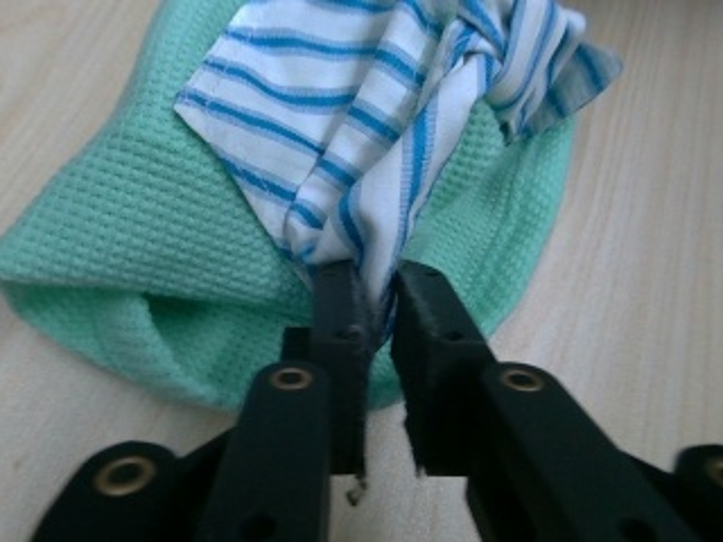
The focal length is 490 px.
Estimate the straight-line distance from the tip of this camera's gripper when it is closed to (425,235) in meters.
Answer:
0.027

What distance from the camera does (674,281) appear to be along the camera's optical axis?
156mm

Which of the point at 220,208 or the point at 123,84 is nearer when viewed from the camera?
the point at 220,208

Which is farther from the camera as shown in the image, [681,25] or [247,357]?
[681,25]

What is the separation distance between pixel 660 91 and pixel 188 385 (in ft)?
0.623

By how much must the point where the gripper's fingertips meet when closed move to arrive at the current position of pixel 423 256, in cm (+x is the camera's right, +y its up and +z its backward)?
(1.3, 1.1, -1.2)

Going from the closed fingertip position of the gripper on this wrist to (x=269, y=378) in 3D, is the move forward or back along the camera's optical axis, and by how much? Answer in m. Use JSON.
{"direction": "back", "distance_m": 0.046}

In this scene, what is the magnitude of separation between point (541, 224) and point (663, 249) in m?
0.046

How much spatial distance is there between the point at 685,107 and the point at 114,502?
214 millimetres

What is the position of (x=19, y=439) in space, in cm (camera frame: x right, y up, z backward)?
(-7.6, -3.8, -10.4)

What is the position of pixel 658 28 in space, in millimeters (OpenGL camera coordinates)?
(115, 95, -197)

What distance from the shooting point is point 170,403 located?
11.3 cm

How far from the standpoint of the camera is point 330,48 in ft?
0.339

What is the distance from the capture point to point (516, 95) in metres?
0.135

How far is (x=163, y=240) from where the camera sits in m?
0.105

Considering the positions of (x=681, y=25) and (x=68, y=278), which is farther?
(x=681, y=25)

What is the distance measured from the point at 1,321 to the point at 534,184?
0.146m

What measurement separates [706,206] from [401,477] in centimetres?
13.7

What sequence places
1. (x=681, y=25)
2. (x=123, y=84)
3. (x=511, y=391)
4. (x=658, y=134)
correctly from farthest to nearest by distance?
(x=681, y=25), (x=658, y=134), (x=123, y=84), (x=511, y=391)

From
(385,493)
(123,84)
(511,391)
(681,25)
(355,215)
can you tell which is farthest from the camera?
(681,25)

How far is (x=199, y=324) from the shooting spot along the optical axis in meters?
0.109

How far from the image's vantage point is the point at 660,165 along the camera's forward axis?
171mm

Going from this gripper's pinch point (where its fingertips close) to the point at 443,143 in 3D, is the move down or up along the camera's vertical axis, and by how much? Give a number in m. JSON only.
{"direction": "up", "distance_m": 0.032}

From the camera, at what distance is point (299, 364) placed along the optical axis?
7.1cm

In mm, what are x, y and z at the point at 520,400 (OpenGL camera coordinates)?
(20, -16, -62)

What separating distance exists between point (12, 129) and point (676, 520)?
0.162 metres

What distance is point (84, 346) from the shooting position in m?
0.111
